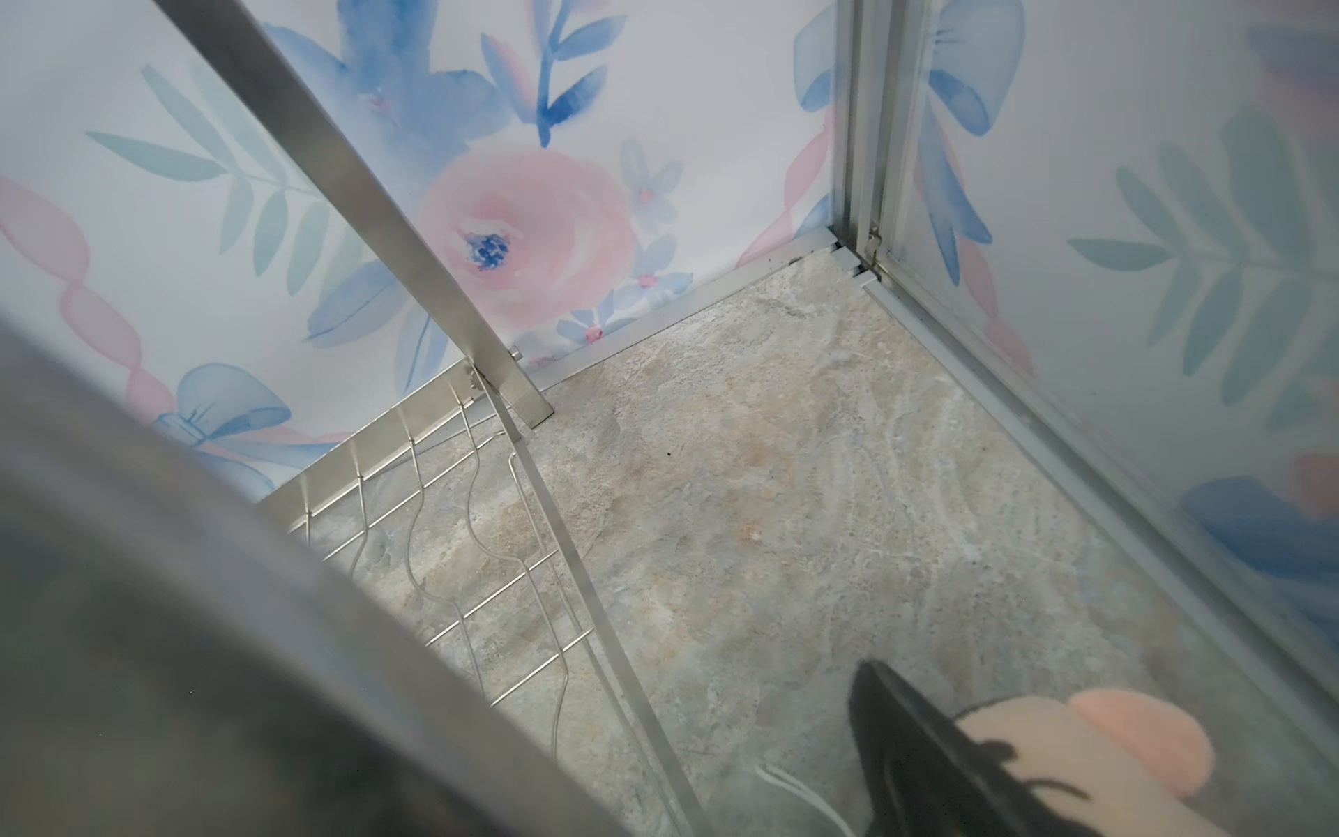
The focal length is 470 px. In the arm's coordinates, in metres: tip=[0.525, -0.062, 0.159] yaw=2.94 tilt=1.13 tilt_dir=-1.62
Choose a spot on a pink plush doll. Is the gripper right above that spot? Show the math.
Pink plush doll: pixel (1132, 738)
Where the gripper would land: (728, 741)
Gap right in the image ~ 0.114 m
Gap up in the image ~ -0.006 m
Image right, in the arm's axes = (cos(yaw), sin(yaw)) = (cos(2.94), sin(2.94)) = (-0.980, 0.200)
Image up, in the arm's axes = (-sin(yaw), cos(yaw)) = (-0.200, -0.980)
Move = gap right * image right + gap up * image up = 0.114 * (-0.980, 0.200) + (-0.006) * (-0.200, -0.980) = (-0.111, 0.029) m
New position = tip + move = (0.525, -0.062) + (-0.111, 0.029) = (0.414, -0.033) m
Distance to move = sqrt((-0.111)**2 + 0.029**2) = 0.115 m
Lined up (within 0.02 m)? 0.115 >= 0.02, so no
